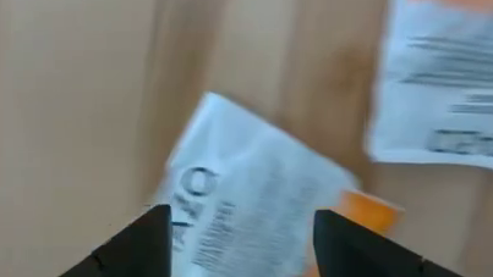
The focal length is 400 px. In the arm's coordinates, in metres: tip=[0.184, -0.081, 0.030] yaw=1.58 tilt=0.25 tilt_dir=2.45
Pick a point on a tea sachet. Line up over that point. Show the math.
Tea sachet: at (259, 226)
Where the gripper would land: (227, 197)
Gap right in the image ~ 0.013 m
Gap up in the image ~ -0.011 m
Image right, in the arm's axes = (cos(yaw), sin(yaw)) = (cos(1.58), sin(1.58)) = (-0.009, 1.000)
Image up, in the arm's axes = (-sin(yaw), cos(yaw)) = (-1.000, -0.009)
Move = gap right * image right + gap up * image up = 0.013 * (-0.009, 1.000) + (-0.011) * (-1.000, -0.009) = (0.011, 0.013) m
Goal = tip + move = (0.184, -0.081) + (0.011, 0.013) = (0.195, -0.068) m
Distance to move = sqrt(0.011**2 + 0.013**2) = 0.017 m
Lined up already (within 0.02 m)? 0.017 < 0.02, so yes
